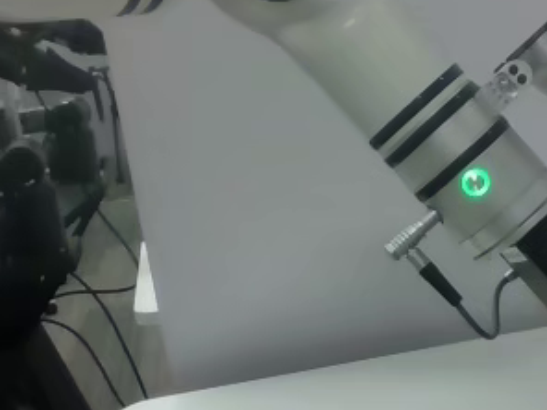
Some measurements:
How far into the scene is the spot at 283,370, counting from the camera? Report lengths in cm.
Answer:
84.7 cm
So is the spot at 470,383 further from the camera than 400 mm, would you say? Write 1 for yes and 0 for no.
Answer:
1
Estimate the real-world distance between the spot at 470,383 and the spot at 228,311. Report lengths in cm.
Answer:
19.1 cm
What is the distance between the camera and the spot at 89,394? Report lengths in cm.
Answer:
187.9 cm
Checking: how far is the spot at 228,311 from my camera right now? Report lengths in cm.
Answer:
83.6 cm
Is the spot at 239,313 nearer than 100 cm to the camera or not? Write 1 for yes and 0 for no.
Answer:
1
